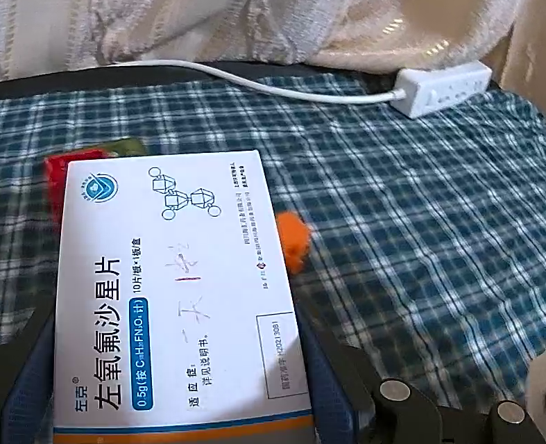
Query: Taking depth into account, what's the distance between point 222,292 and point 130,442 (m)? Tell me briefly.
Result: Around 0.045 m.
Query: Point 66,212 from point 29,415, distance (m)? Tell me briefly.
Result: About 0.062 m, straight-line.
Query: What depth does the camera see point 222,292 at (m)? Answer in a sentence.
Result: It's roughly 0.111 m from the lens.
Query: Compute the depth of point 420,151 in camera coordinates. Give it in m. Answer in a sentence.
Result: It's roughly 0.385 m from the lens.
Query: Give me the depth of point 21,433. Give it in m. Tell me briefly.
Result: Approximately 0.068 m.
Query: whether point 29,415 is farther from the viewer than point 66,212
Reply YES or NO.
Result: NO
